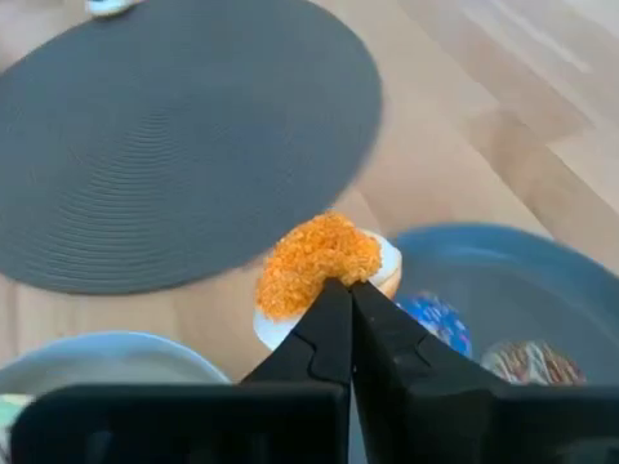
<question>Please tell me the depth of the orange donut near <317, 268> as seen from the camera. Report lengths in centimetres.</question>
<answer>10.7</answer>
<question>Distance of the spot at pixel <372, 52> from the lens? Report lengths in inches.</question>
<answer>15.1</answer>
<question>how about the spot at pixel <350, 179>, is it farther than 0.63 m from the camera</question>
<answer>No.</answer>
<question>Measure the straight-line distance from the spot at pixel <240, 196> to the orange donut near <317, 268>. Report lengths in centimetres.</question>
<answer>20.0</answer>
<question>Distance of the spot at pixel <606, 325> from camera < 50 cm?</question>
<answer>Yes.</answer>
